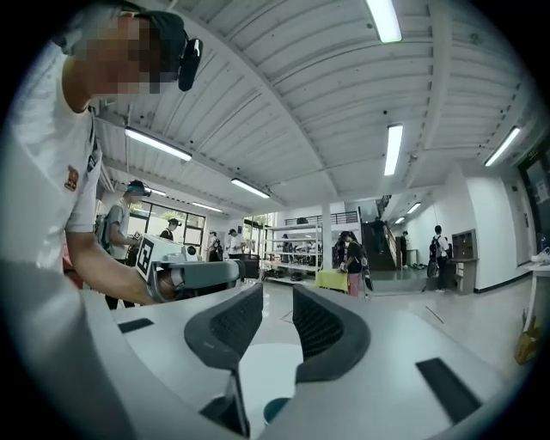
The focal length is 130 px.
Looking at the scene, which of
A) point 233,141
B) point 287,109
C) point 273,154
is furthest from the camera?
point 273,154

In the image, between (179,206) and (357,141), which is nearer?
(357,141)

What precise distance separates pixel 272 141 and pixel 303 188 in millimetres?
2174

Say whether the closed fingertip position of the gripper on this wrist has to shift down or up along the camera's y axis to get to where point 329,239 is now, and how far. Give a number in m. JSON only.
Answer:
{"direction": "down", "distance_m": 0.644}

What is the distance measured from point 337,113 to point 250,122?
1432 millimetres

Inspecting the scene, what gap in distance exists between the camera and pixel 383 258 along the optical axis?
564.9cm

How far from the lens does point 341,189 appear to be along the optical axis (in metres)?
3.990

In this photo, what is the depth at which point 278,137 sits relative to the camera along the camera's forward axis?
221.3 centimetres

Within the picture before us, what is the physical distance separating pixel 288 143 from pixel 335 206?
8104mm

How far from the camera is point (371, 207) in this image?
7.931 metres

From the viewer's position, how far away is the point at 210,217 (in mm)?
6952

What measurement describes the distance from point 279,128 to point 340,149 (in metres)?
1.328

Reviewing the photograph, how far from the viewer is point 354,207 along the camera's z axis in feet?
28.106

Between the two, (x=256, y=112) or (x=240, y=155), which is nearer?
(x=256, y=112)

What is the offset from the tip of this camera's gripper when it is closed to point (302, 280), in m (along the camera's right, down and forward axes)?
(0.910, 1.993, 4.089)

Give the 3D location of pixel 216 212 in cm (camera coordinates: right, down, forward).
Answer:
(-339.5, -47.5, 703.2)

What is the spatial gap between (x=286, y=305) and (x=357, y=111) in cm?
377.3

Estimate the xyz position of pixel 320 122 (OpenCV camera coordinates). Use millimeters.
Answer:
(754, -1645, 1803)

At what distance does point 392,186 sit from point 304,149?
321.5cm

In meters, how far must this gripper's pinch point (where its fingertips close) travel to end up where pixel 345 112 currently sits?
2.490

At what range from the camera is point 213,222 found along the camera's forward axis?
7.042 meters

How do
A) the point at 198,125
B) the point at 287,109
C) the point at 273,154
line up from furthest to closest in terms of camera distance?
the point at 273,154
the point at 198,125
the point at 287,109

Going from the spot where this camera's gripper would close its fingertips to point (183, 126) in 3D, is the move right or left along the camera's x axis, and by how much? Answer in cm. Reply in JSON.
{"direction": "left", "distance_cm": 174.2}

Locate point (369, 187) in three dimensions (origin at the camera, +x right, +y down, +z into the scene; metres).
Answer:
(3.019, -1.077, 3.621)

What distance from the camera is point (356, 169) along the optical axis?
2884 mm

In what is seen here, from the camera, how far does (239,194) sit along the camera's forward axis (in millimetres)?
4819
